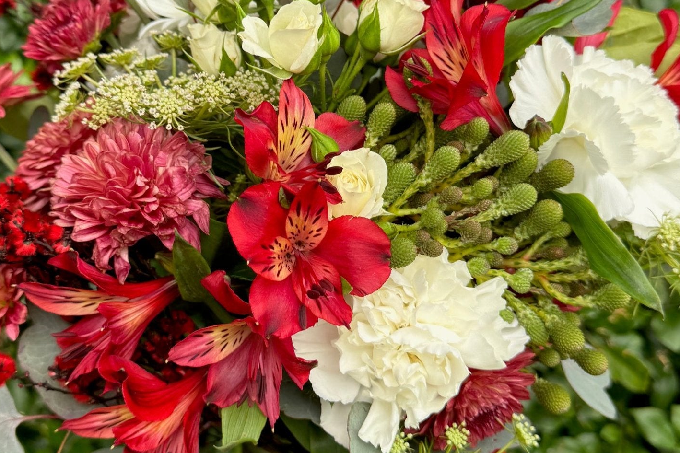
Depth reading at the red alstroemeria flower @ column 304, row 257 in cm? Reply in plain English.
Answer: The camera is 30.0 cm from the red alstroemeria flower @ column 304, row 257.
Judging by the image, how wide do you think the pink chrysanthemum bloom @ column 134, row 191 is in cm? Reply in plain English.
Answer: Around 5.8 cm, I'd say.
How wide is the red alstroemeria flower @ column 304, row 257 where the fingers would close on it in cm? Reply in plain English.
Answer: 5.4 cm, roughly.
